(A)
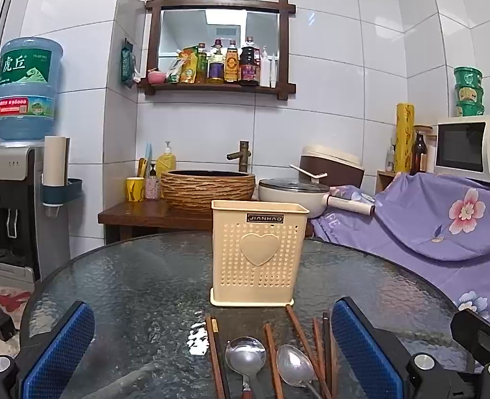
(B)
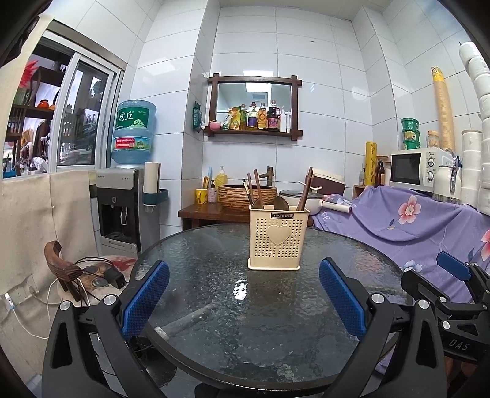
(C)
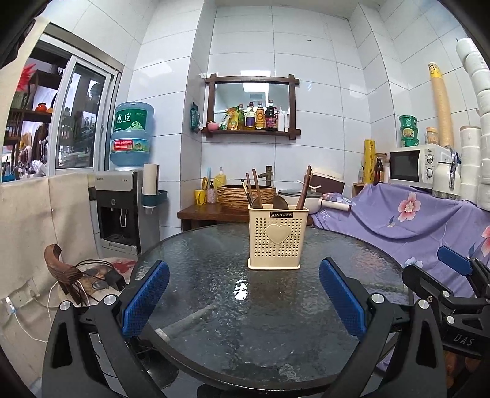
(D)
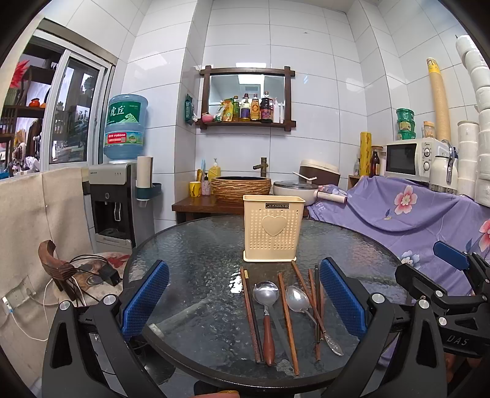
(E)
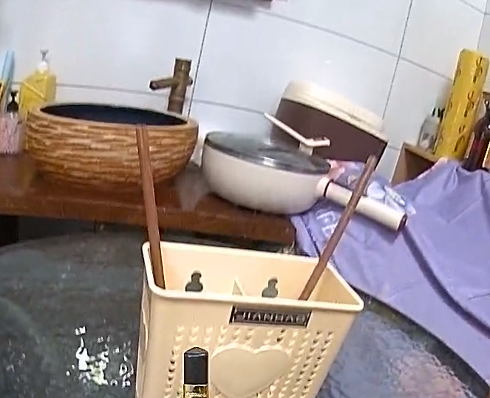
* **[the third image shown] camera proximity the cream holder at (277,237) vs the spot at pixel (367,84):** cream holder at (277,237)
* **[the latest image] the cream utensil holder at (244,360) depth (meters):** 0.28
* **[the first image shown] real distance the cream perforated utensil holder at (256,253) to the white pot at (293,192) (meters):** 0.64
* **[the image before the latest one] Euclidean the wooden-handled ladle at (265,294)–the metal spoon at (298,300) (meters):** 0.06
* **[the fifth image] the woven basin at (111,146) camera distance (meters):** 0.84
